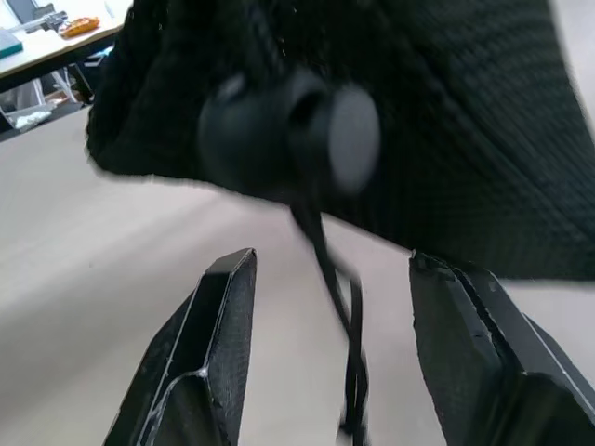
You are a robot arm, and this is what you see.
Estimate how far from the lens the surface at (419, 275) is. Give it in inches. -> 3.6 inches
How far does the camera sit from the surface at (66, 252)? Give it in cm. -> 27.1 centimeters
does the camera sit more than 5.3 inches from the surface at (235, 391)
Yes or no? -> no
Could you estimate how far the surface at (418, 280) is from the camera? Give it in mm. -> 92 millimeters
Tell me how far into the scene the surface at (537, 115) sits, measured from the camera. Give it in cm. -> 7.6 centimeters
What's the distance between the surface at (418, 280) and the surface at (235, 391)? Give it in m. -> 0.051 meters
